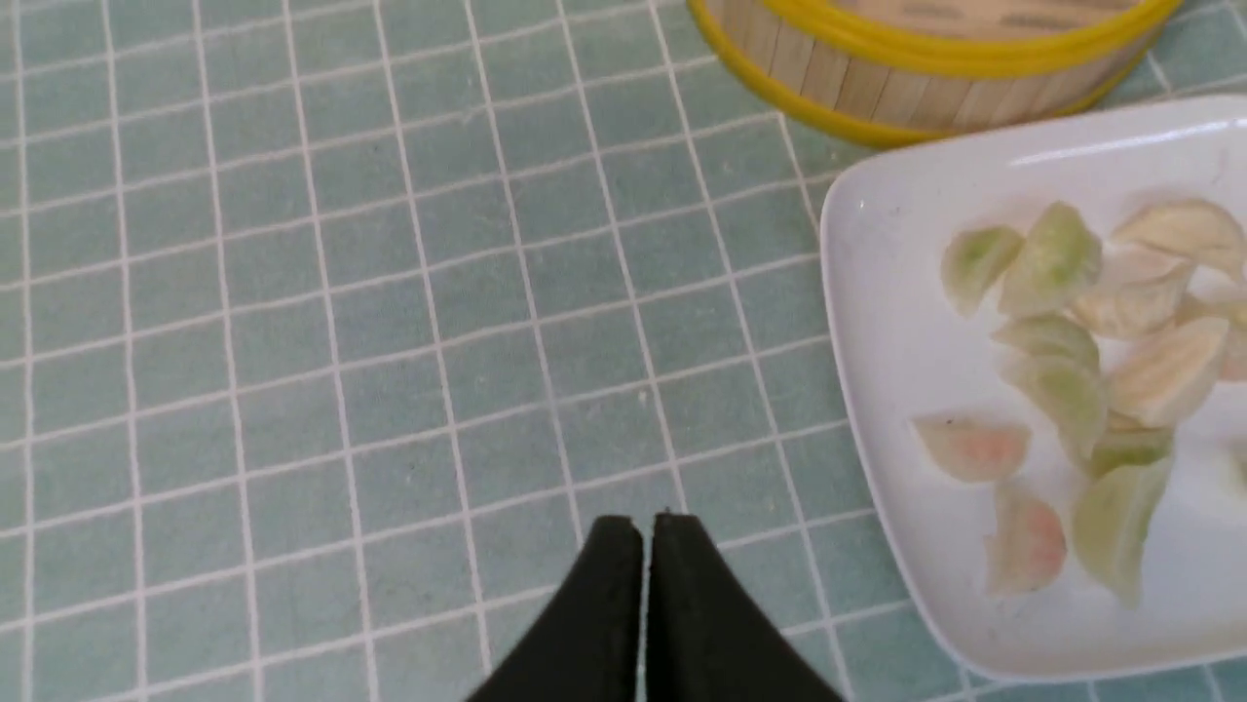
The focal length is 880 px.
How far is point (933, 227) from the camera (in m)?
0.417
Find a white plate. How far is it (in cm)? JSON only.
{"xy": [1127, 157], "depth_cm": 42.6}
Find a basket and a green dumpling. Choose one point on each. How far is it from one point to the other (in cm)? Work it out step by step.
Basket: pixel (893, 71), depth ≈ 38.9 cm
Green dumpling: pixel (1054, 271), depth ≈ 38.8 cm
Difference in the image plane ≈ 11.3 cm
Depth difference = 38.9 - 38.8 = 0.1 cm
Total distance = √(difference in the image plane² + depth difference²) = √(11.3² + 0.1²) = 11.3 cm
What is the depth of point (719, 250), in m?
0.425
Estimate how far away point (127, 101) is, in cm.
46.0
